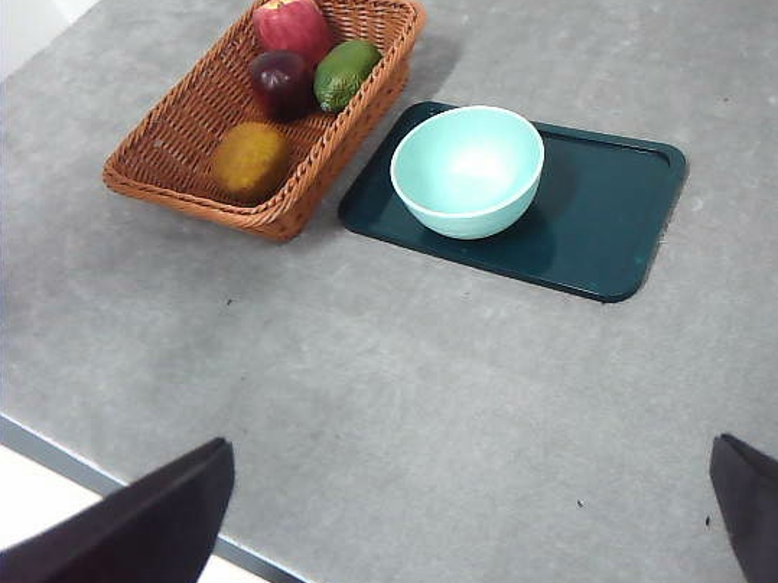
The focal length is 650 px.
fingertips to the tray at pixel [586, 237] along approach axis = 0.391 meters
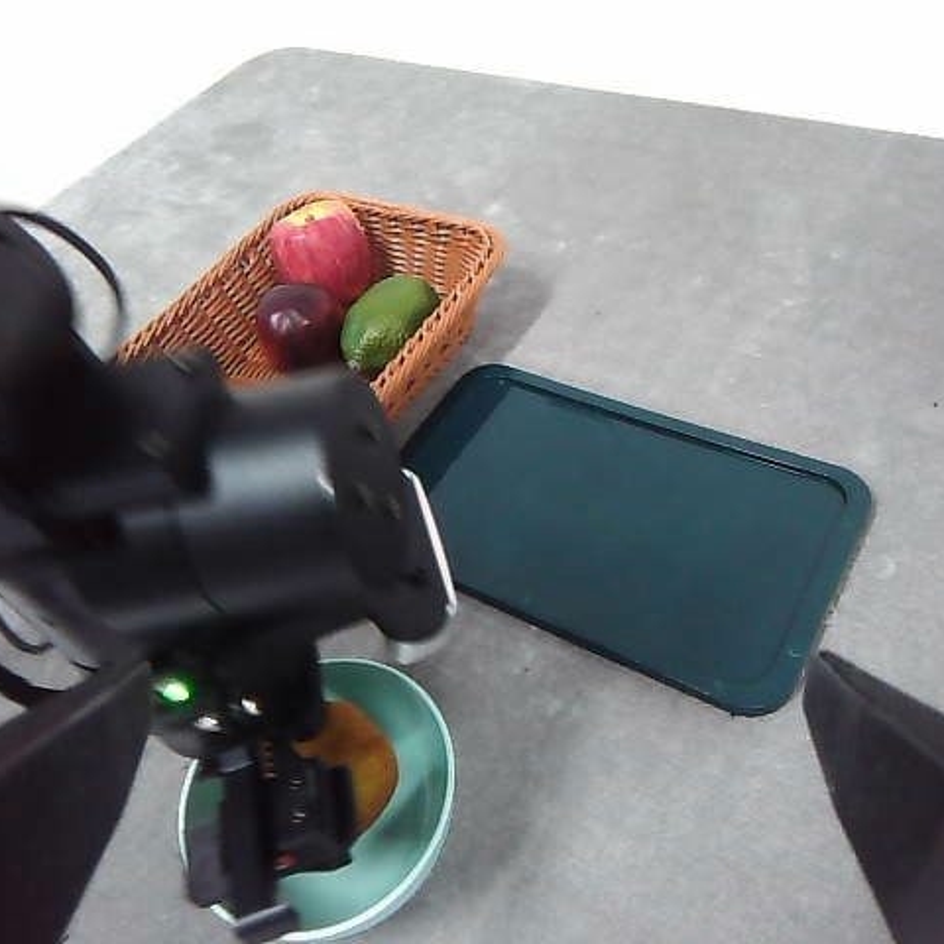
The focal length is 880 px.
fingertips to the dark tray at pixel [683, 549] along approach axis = 0.334 meters
